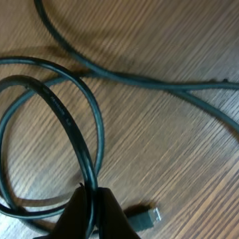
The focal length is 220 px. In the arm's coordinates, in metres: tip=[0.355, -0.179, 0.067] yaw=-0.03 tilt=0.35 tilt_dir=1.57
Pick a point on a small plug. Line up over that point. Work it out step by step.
Small plug: at (147, 215)
Spot straight below the gripper: (95, 156)
Error right in the image ≈ 0.041 m
Error up in the image ≈ -0.048 m
Image right, in the arm's axes = (cos(yaw), sin(yaw)) = (cos(-0.03), sin(-0.03)) = (1.000, -0.030)
Image up, in the arm's axes = (-sin(yaw), cos(yaw)) = (0.030, 1.000)
Move = error right * image right + error up * image up = 0.041 * (1.000, -0.030) + (-0.048) * (0.030, 1.000) = (0.040, -0.049) m
New position = tip + move = (0.355, -0.179) + (0.040, -0.049) = (0.395, -0.228) m
Length of the move = sqrt(0.040^2 + (-0.049)^2) = 0.063 m
Lined up to begin with (within 0.02 m)? 0.063 >= 0.02, so no
